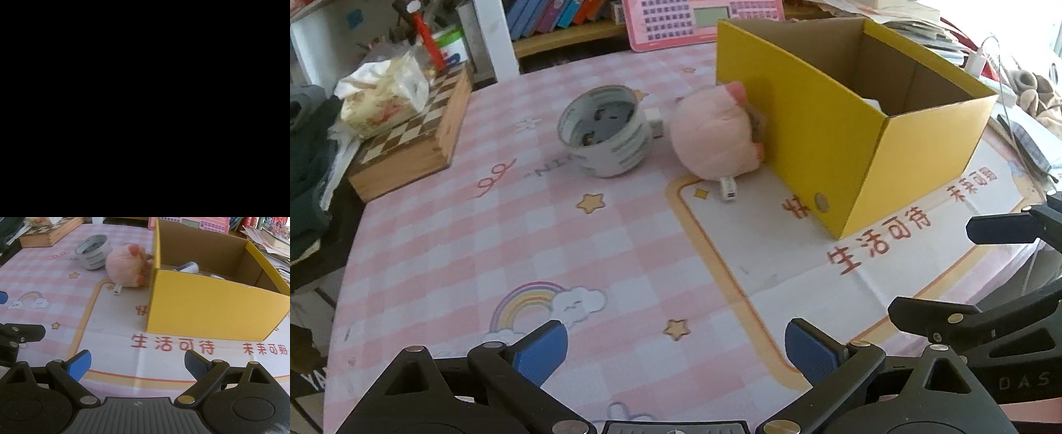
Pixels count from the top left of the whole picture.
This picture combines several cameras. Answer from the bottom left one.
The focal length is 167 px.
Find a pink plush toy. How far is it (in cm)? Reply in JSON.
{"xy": [126, 267], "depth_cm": 29.2}
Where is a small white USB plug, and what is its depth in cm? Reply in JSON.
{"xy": [117, 290], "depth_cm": 31.2}
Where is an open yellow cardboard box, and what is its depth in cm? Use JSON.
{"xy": [213, 304], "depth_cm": 20.2}
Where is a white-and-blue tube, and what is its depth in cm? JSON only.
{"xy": [188, 267], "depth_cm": 33.9}
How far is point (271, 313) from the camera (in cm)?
19.9
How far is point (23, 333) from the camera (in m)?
0.13
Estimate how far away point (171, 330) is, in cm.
25.0
